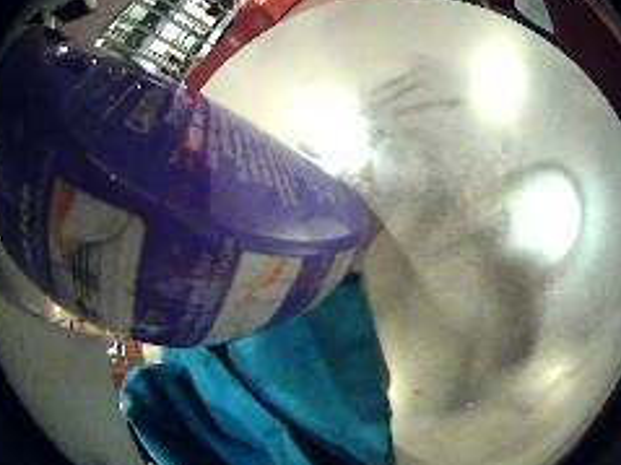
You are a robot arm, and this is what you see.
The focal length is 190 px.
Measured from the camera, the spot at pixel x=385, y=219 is 8.7 cm away.
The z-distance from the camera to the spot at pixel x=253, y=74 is 19.3 cm.
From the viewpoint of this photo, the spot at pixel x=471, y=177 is 6.5 cm away.
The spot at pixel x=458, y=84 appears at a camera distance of 6.5 cm.
